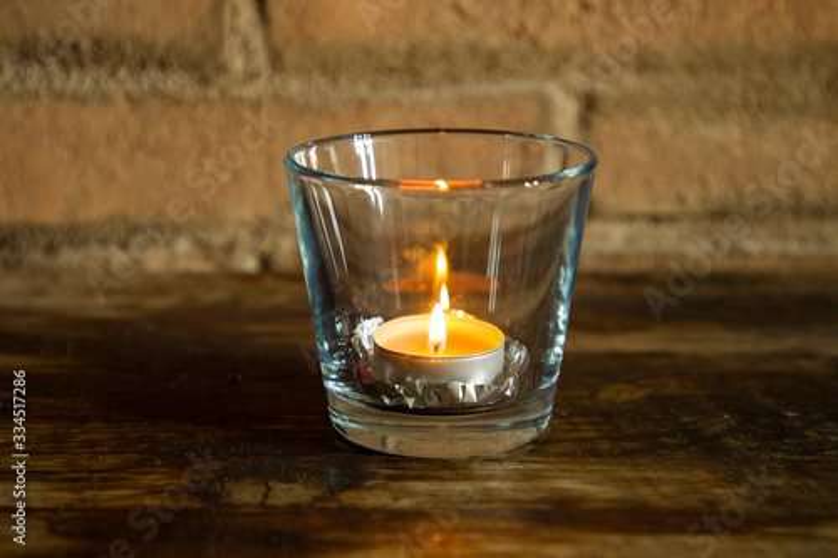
In the real world, the longest dimension of the glass base is about 62 millimeters.
To grasp the clear glass candle holder, the gripper must open about 97 millimeters.
The physical width of the tealight candle at pixel (438, 344) comes out to 38 millimeters.
